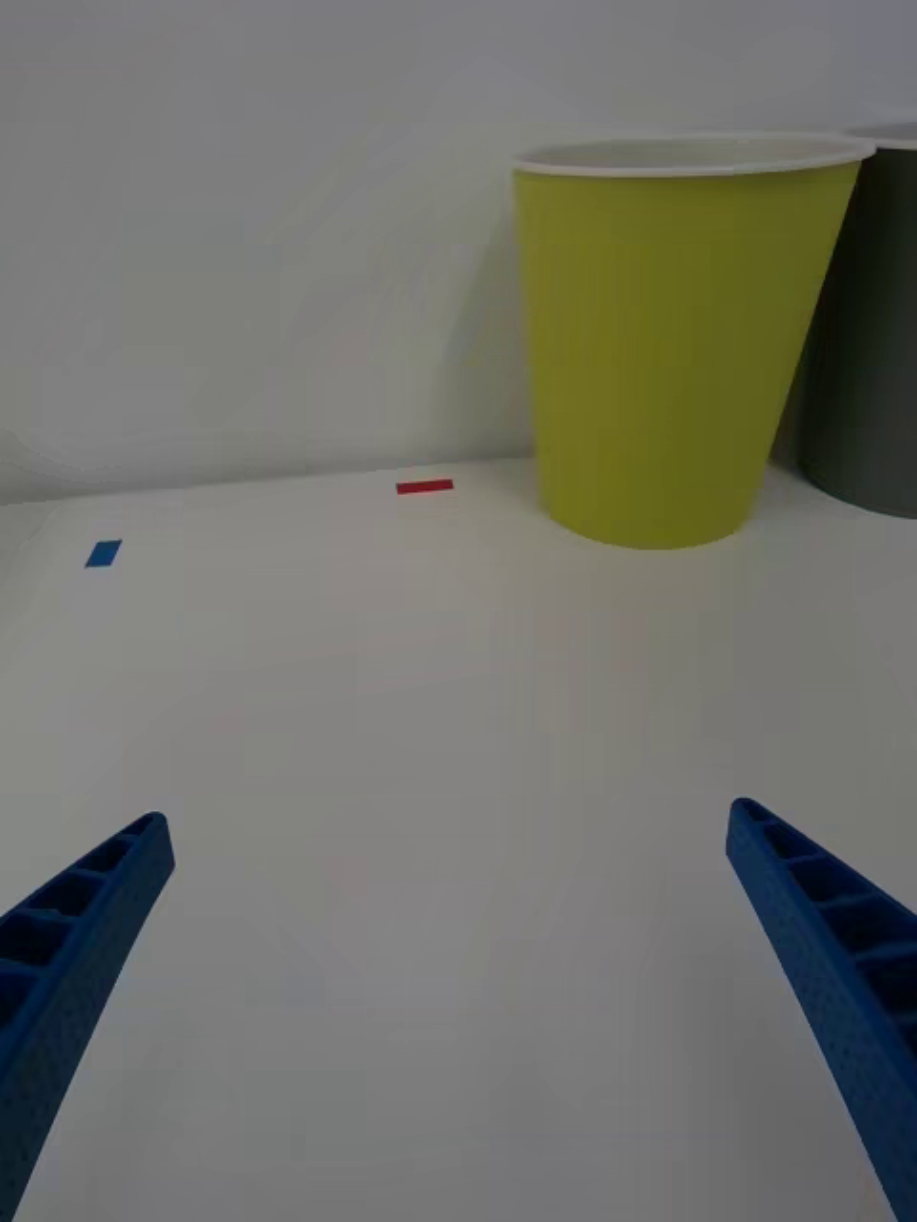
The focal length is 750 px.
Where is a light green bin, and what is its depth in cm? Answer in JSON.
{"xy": [669, 344], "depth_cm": 41.7}
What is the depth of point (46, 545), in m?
0.560
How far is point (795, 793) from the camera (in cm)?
33.5
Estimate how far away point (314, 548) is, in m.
0.540
